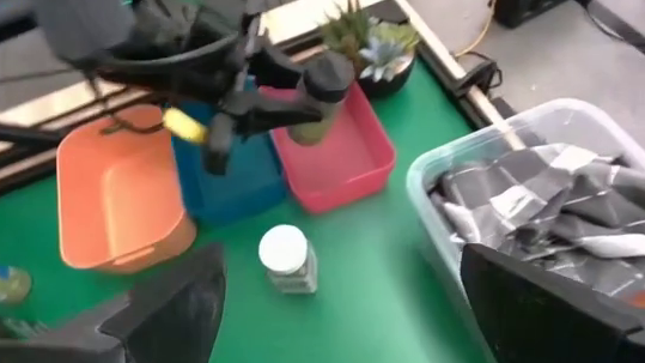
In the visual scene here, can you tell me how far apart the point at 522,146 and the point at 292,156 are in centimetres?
29.1

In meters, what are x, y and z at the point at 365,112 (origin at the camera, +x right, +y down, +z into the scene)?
(0.055, -0.090, 0.510)

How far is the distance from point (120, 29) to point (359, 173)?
1.098 ft

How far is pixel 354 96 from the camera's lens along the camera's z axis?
53.5 centimetres

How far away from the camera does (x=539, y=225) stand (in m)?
0.310

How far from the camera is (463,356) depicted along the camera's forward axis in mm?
404

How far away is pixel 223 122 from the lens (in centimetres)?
31.4

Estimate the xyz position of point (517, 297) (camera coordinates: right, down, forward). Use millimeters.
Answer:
(41, 25, 82)

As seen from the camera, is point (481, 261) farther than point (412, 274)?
No

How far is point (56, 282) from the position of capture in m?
0.493

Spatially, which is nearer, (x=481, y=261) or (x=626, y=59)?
(x=481, y=261)

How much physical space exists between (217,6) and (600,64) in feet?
6.402

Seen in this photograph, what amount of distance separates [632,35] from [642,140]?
59.7cm

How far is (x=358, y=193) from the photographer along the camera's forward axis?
1.600ft

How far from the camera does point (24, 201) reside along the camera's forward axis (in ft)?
1.848

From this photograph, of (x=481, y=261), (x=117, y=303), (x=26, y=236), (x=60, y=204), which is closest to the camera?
(x=117, y=303)

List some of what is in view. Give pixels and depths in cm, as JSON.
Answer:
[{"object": "jar", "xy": [320, 91], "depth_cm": 35.0}, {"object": "blue tray", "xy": [236, 179], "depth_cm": 53.6}, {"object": "pink tray", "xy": [340, 153], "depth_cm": 54.0}]

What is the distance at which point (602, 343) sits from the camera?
6.2 centimetres
